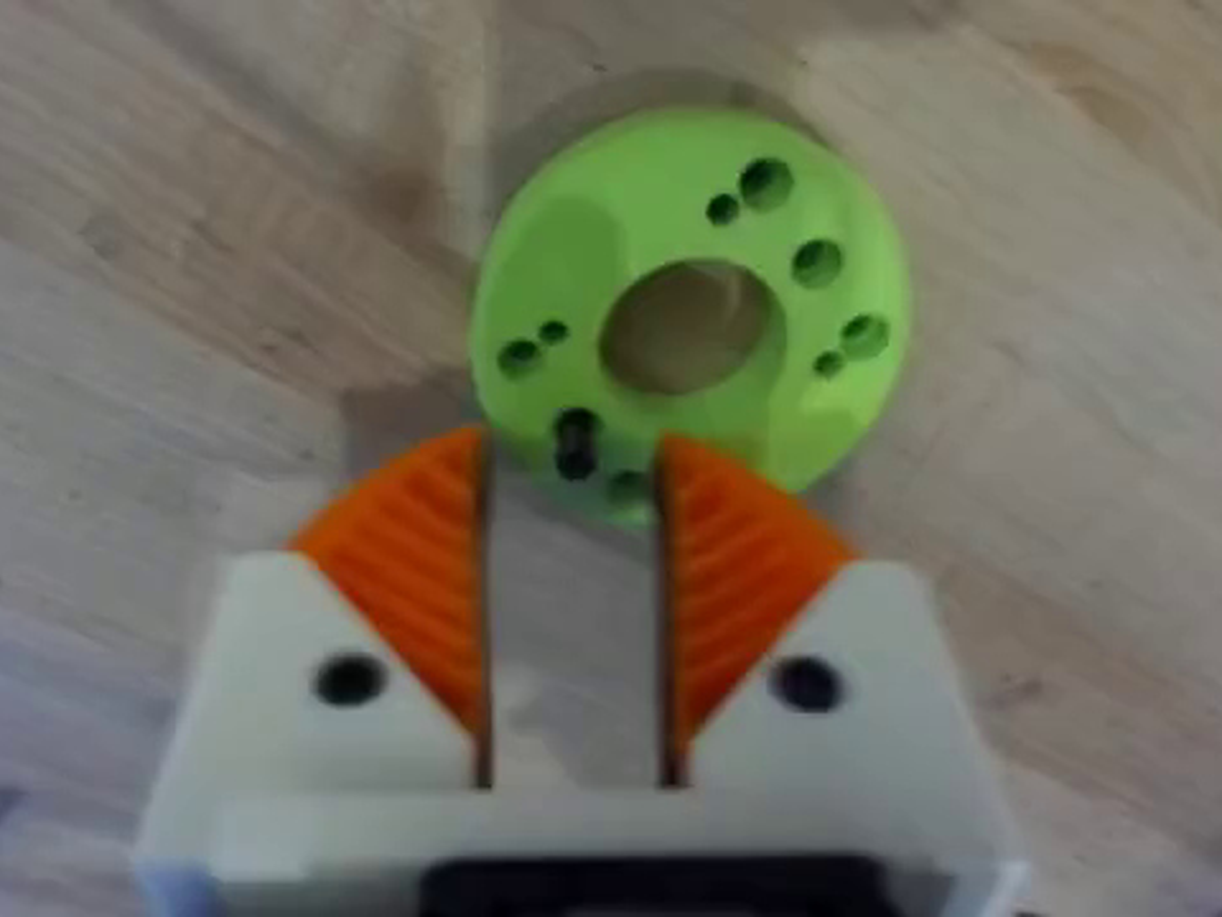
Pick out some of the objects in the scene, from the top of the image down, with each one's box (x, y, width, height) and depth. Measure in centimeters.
1. green plastic ring: [471, 110, 440, 412]; 17.6 cm
2. black screw: [555, 408, 43, 73]; 18.5 cm

